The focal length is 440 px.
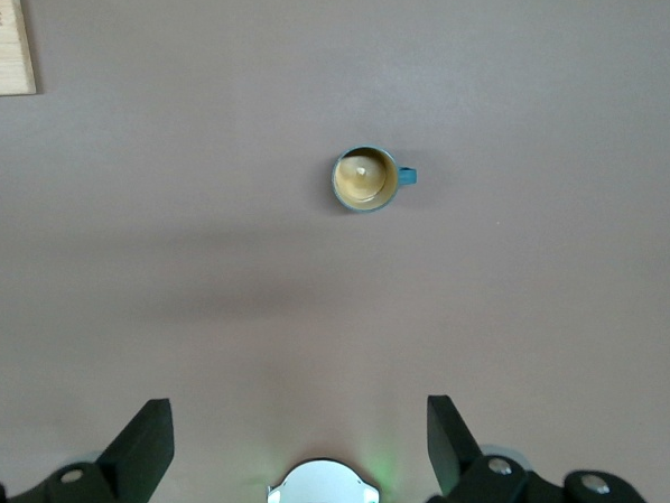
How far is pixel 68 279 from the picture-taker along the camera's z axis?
67.3 centimetres

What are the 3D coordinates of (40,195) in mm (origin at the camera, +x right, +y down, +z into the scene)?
(-444, -85, 641)

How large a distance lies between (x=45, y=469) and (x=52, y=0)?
0.77 meters

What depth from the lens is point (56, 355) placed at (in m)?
0.71

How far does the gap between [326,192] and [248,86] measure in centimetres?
18.2

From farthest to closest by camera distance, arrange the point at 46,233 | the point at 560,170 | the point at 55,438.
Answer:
the point at 55,438 → the point at 46,233 → the point at 560,170

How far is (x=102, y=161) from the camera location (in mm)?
627

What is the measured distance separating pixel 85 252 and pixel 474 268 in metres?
0.59

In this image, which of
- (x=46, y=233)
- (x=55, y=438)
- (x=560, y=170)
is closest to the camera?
(x=560, y=170)

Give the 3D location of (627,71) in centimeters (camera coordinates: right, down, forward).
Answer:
(39.3, -24.2, 57.8)

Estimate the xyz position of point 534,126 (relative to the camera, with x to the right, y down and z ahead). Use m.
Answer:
(0.277, -0.174, 0.599)

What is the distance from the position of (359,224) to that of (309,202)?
79mm

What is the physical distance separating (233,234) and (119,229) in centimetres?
17.6

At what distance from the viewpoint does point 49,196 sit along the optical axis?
641 millimetres

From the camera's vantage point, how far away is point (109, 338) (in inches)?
27.41

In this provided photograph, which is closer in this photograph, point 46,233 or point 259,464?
point 46,233

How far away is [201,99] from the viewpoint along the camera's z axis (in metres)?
0.60

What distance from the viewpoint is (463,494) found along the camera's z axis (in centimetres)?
9.5

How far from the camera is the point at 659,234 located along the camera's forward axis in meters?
0.63

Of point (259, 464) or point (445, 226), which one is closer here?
point (445, 226)

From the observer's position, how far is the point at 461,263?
2.130ft

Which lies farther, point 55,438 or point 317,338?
point 55,438

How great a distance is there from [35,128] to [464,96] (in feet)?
2.02
